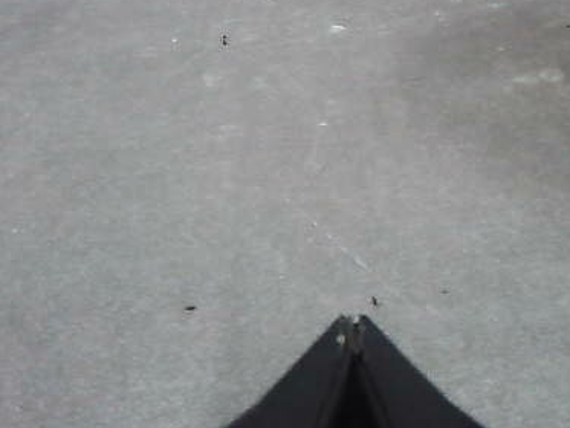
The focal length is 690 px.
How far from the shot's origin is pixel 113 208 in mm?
330

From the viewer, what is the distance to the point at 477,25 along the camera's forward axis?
0.469m

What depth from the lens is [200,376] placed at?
0.252 meters

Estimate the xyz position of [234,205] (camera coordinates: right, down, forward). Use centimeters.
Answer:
(-2.3, -0.4, 32.7)

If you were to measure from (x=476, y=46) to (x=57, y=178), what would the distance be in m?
0.268

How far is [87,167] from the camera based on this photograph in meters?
0.359

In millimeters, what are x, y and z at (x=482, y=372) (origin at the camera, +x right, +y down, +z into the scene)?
(70, 56, 242)

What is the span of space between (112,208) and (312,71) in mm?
161

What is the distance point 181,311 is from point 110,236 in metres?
0.060

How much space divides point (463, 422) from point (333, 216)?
0.751 ft

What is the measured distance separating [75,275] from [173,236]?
43mm

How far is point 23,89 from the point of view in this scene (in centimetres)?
42.6

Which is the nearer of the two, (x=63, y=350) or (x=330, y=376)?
(x=330, y=376)

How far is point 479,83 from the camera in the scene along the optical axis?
404mm

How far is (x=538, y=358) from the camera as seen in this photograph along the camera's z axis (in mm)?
245

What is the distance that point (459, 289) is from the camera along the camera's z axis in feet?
0.900

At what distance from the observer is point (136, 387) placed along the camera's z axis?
0.251 m

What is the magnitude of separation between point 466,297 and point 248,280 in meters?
0.089

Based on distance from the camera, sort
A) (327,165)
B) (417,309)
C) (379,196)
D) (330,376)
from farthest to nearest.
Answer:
1. (327,165)
2. (379,196)
3. (417,309)
4. (330,376)

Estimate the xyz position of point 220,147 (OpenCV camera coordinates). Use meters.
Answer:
(-0.033, -0.035, 0.366)

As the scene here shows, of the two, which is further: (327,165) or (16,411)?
(327,165)

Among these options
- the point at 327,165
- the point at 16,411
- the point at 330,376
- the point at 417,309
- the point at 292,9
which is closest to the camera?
the point at 330,376

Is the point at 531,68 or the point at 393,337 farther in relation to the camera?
the point at 531,68
